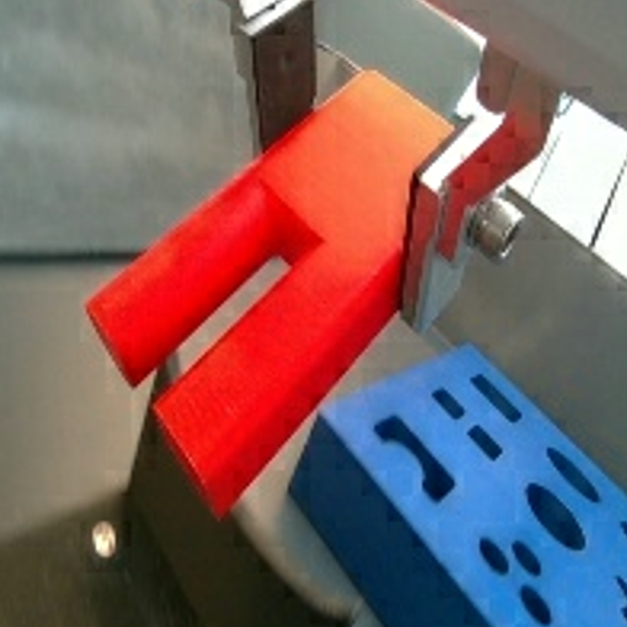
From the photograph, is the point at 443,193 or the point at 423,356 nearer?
the point at 443,193

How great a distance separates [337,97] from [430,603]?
7.70 inches

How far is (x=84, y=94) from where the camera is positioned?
1.278 ft

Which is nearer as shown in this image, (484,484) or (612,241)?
(484,484)

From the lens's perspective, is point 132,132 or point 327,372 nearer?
point 327,372

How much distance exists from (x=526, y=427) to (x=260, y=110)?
335 millimetres

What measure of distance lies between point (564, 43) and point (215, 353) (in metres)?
0.08

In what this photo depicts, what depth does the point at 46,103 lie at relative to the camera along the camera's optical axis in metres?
0.37

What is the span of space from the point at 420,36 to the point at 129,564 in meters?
0.86

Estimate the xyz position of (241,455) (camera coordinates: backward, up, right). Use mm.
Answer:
(-103, -22, -15)

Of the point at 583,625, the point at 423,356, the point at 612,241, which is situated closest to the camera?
the point at 583,625

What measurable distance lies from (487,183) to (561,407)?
480 millimetres

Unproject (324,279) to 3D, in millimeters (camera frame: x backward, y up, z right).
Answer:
(-117, 6, 3)

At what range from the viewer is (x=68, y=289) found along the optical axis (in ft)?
1.13

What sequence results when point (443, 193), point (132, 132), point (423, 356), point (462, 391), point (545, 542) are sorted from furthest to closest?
point (423, 356)
point (132, 132)
point (462, 391)
point (545, 542)
point (443, 193)

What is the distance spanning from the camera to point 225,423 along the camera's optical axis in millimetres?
102

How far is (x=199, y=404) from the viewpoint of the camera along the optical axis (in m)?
0.10

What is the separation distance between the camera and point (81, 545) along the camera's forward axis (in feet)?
0.72

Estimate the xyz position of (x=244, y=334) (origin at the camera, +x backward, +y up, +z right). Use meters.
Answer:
(-0.112, -0.003, -0.015)

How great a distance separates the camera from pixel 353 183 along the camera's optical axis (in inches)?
5.17

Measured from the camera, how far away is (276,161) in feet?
0.45

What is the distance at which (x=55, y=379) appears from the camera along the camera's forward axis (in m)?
0.29

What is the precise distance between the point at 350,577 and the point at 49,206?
0.28 metres
